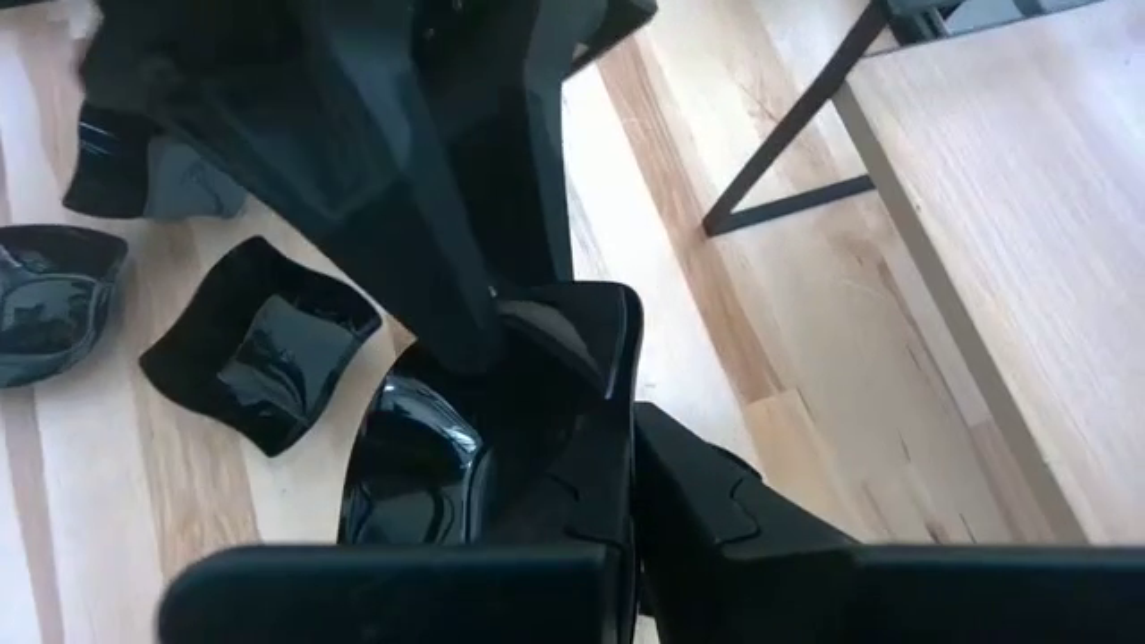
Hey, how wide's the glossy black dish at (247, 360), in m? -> approximately 0.080 meters
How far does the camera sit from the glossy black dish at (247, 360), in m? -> approximately 0.298 meters
